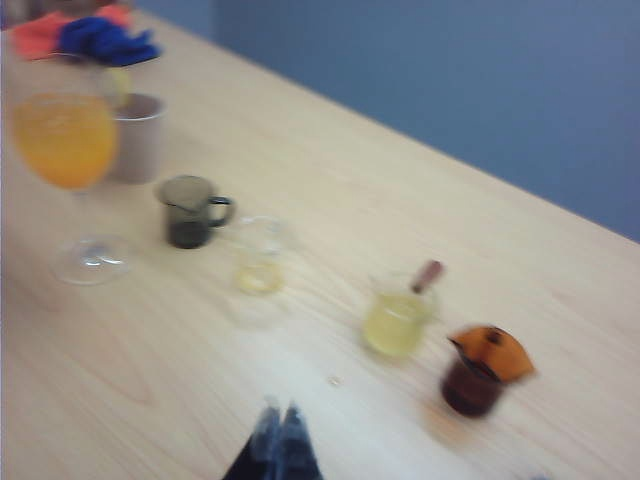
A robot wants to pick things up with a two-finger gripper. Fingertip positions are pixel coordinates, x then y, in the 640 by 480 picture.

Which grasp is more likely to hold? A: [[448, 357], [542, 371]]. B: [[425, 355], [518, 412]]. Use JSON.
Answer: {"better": "B", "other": "finger_hits_object"}

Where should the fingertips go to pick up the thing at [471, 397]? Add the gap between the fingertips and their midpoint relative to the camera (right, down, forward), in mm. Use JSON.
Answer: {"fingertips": [[442, 345], [528, 398]], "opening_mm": 79, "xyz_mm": [136, 114, 393]}

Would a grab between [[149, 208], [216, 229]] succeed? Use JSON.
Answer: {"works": true}

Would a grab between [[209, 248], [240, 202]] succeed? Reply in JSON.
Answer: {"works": false, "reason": "slips"}

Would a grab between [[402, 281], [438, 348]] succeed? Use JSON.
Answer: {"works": true}

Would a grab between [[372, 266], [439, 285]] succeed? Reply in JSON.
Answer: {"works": false, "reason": "off_balance"}

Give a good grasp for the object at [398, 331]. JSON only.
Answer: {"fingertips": [[391, 294], [436, 346]]}

